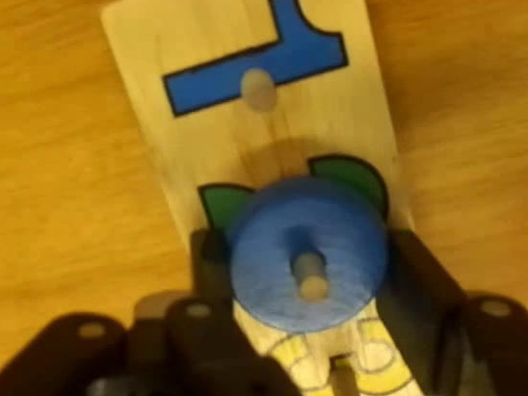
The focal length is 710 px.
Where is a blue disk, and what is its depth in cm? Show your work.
Position in the image: (305, 214)
Edges: (230, 260), (387, 249)
Apparent size = √((387 − 230)² + (260 − 249)²) = 157 px
True size ≈ 3.4 cm
Depth = focal length × true size ÷ apparent size = 710 × 3.4 ÷ 157 = 15.4 cm
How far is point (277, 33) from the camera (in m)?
0.150
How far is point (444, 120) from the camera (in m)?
0.164
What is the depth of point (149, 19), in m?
0.150
